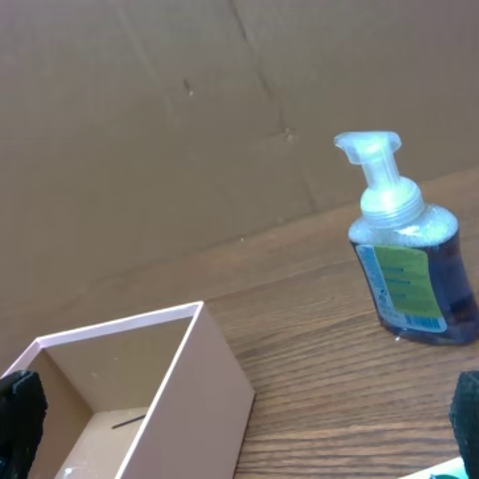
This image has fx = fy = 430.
- Along the approach axis only, how far from the fingertips to the box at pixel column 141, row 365? Roughly is fine.
- 23 centimetres
- Forward gap along the gripper's pointing direction between gripper tips and the soap pump bottle? Roughly is fine.
- 20 centimetres
- Should you shift left or right to be lined up with the soap pump bottle?
- Right
- What's the sideways correction so the jaws line up with the box? Roughly is fine.
- Left: 9 centimetres
